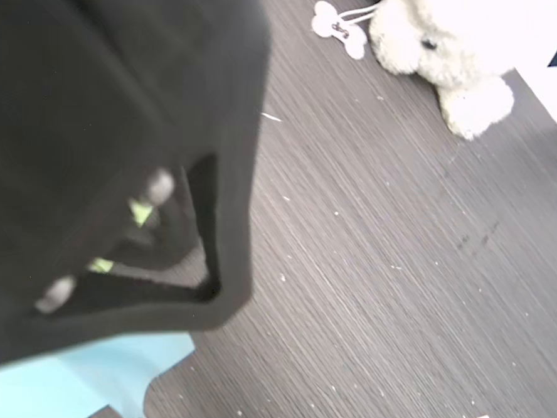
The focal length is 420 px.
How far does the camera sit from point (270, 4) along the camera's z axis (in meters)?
0.366

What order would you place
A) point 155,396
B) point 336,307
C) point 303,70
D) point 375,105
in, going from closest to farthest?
point 155,396 < point 336,307 < point 303,70 < point 375,105

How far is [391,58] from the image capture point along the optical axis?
40.6 cm

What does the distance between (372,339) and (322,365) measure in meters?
0.046

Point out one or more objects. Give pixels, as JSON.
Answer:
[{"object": "blue page", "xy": [16, 406]}]

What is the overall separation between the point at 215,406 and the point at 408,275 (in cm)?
18.0

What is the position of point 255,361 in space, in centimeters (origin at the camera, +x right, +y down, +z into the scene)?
(-1.5, 8.4, 25.6)

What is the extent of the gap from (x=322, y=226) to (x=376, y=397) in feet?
0.346

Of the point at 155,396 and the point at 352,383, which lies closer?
the point at 155,396

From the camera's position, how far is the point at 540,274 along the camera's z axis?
445 millimetres

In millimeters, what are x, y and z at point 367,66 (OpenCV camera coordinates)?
(70, -116, 409)

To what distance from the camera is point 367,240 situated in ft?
1.118

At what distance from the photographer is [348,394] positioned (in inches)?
11.34

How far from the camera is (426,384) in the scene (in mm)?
328

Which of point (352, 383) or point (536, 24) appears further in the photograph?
point (536, 24)

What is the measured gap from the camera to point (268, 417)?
251mm

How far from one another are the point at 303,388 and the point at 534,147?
0.366 m

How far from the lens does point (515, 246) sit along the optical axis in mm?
439
